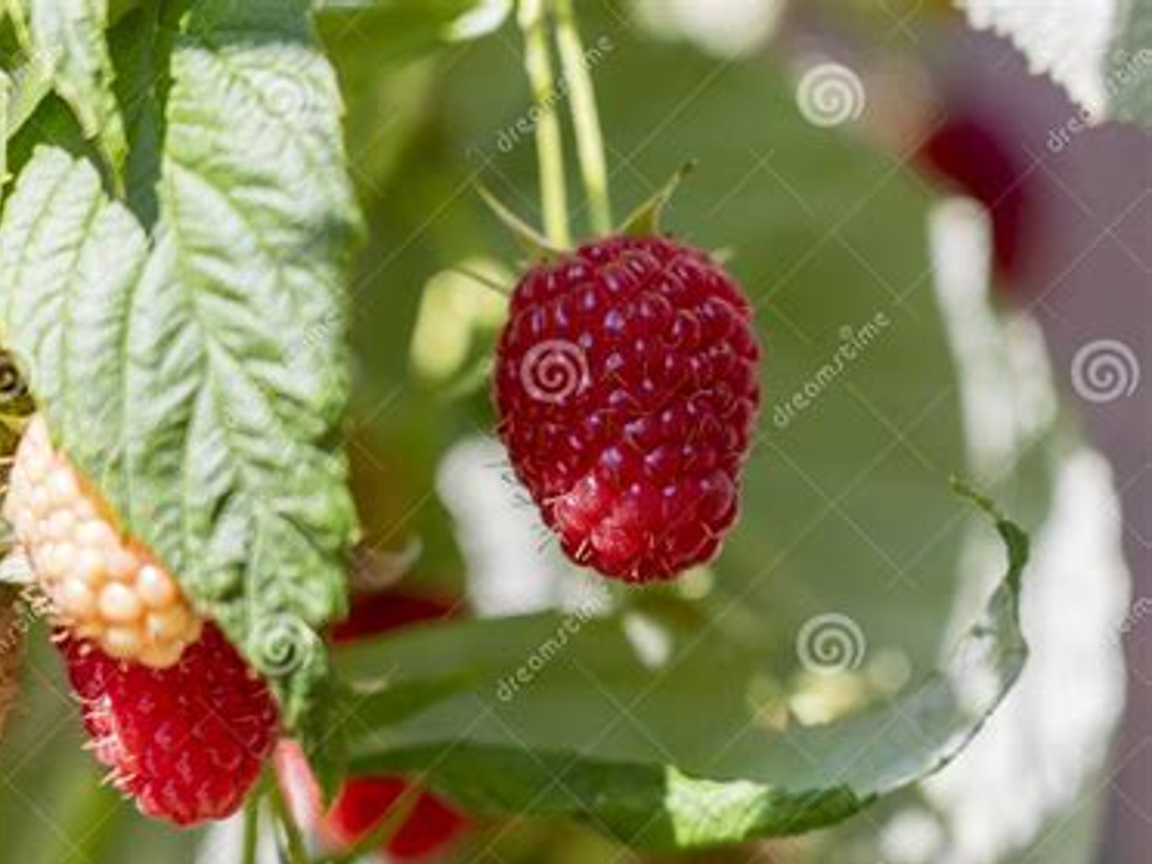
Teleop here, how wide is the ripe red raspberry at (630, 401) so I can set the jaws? Approximately 1.8 cm.
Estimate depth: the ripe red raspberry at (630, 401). It's about 25.9 cm away.
